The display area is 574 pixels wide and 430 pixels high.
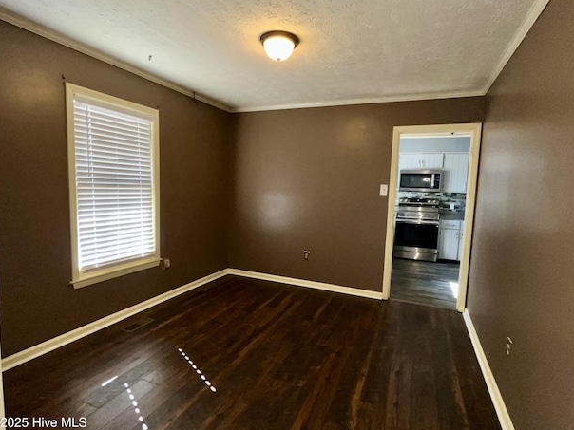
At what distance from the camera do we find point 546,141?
149 cm

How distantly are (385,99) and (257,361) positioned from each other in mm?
3117

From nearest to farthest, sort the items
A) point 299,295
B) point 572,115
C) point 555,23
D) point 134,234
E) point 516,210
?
point 572,115 → point 555,23 → point 516,210 → point 134,234 → point 299,295

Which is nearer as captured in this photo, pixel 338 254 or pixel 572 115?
pixel 572 115

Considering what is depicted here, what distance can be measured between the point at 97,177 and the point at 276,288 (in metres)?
2.44

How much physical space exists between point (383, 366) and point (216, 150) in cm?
327

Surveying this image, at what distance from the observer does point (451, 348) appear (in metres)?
2.60

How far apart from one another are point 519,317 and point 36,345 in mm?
3346

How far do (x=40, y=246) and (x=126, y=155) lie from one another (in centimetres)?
108

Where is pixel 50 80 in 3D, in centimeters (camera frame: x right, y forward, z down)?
(-179, 234, -103)

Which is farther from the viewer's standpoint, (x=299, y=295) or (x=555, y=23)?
(x=299, y=295)

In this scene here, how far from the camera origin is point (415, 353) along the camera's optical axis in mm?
2511

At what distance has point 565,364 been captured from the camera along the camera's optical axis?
1160 millimetres

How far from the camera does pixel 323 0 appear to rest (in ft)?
5.80

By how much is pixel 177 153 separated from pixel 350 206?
219cm

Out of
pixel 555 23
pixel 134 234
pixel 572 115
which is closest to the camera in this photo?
pixel 572 115

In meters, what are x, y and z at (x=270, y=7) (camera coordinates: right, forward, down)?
(-0.10, 1.86, -1.28)

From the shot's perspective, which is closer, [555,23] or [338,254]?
[555,23]

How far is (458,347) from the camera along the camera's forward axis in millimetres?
2615

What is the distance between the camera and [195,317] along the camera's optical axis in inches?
122

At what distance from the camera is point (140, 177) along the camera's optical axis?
10.2 feet

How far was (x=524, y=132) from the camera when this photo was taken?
72.0 inches

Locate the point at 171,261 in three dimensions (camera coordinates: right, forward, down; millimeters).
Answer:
(-1359, 3588, 550)
